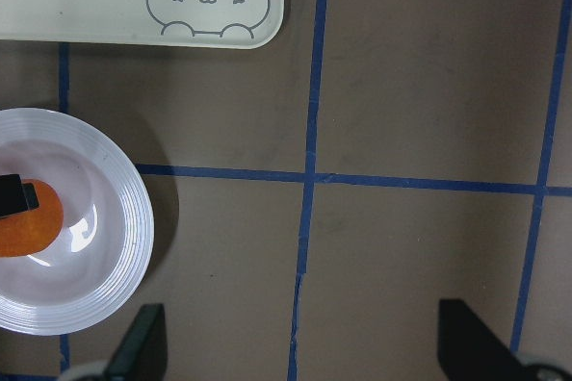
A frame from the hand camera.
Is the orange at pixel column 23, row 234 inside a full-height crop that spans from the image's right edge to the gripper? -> no
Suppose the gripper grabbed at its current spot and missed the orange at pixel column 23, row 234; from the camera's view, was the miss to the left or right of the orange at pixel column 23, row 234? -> right
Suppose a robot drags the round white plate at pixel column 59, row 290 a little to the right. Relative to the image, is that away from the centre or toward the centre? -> toward the centre
